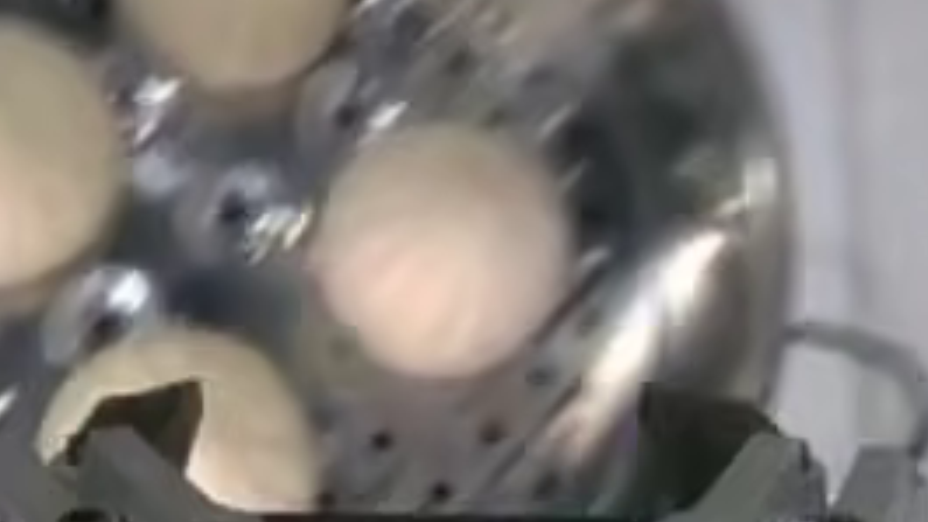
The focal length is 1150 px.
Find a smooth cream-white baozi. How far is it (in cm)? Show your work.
Position in the image: (446, 239)
Opposite edges: (319, 221), (564, 282)
Size in the image = sqrt((564 - 319)**2 + (282 - 221)**2) = 252 px
Actual size ~ 7.6 cm
Distance from the camera = focal length * actual size / size in the image = 1150 * 7.6 / 252 = 34.7 cm
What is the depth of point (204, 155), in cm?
36.3
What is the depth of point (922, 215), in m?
0.540
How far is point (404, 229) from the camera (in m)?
0.332
